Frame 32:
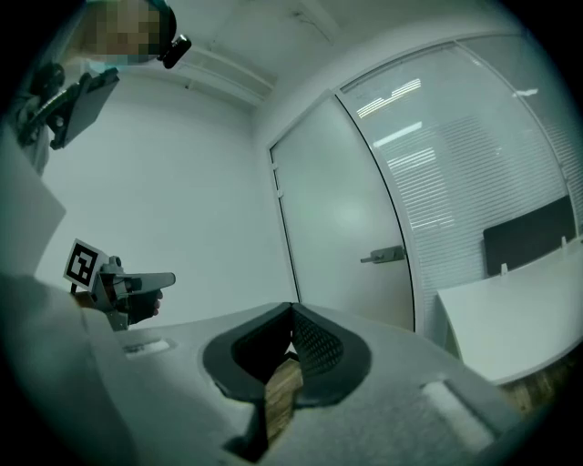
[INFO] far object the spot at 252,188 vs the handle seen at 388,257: spot at 252,188
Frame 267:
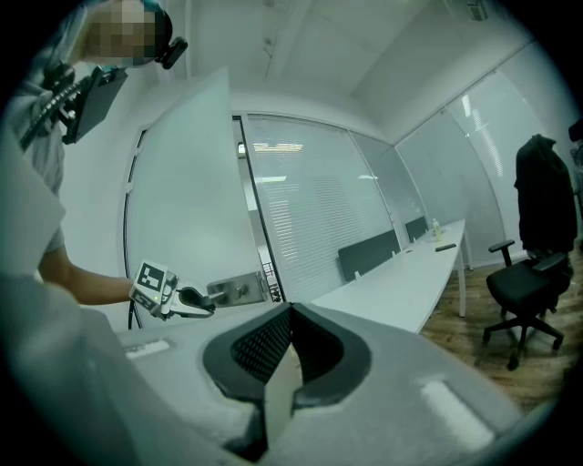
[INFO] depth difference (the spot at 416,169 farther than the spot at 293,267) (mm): 878
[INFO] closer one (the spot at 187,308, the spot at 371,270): spot at 187,308
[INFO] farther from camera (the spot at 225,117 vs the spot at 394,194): spot at 394,194
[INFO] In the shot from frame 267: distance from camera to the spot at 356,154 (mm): 1336
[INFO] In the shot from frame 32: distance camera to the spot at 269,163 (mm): 1350
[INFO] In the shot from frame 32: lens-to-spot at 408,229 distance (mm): 607
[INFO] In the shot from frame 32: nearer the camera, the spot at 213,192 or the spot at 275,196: spot at 213,192
